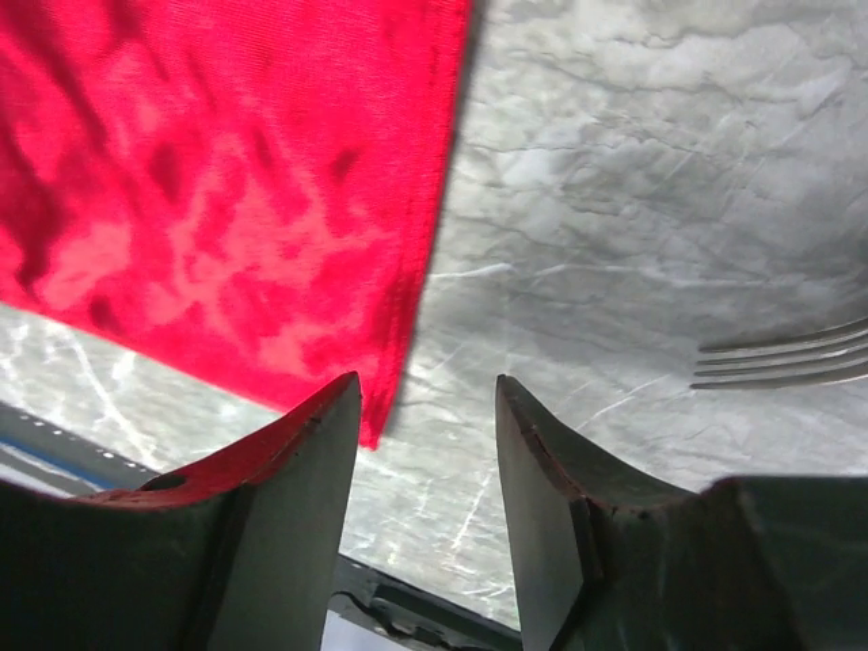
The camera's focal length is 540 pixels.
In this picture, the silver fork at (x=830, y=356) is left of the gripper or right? right
